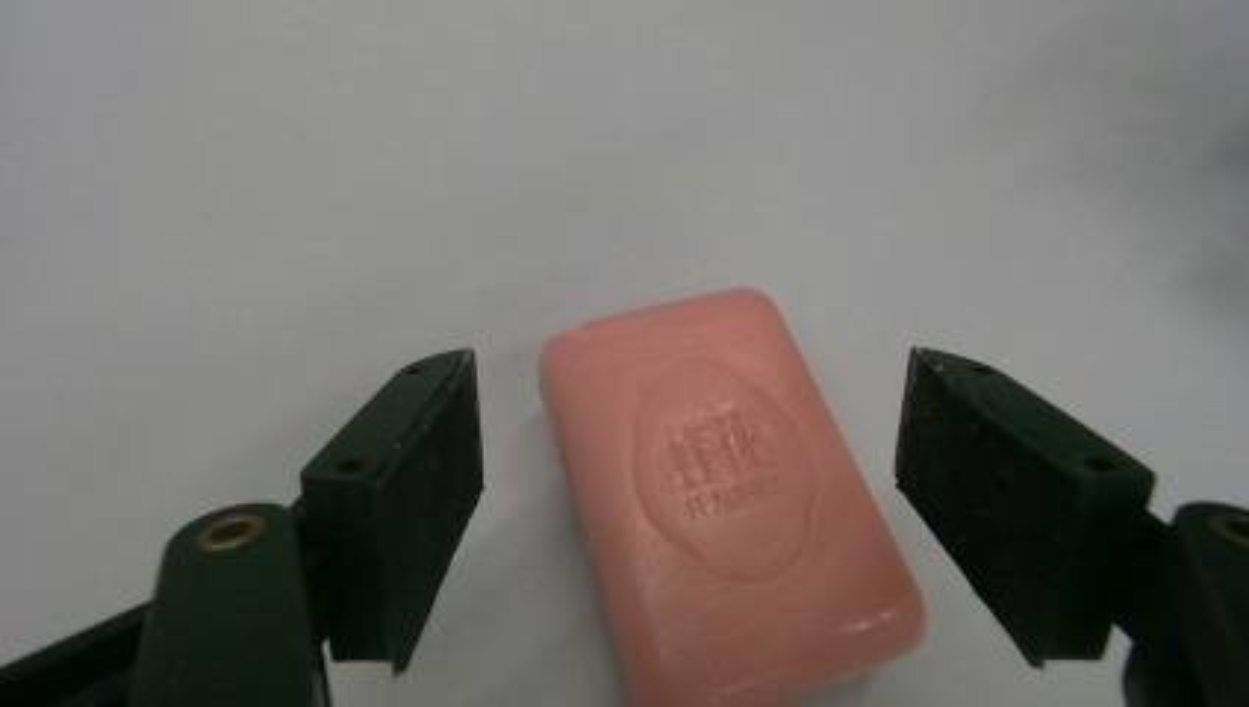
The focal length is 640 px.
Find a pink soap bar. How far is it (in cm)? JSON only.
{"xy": [761, 596], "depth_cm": 10.7}
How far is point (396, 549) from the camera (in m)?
0.070
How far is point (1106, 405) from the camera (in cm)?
16.0
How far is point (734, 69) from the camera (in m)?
0.220
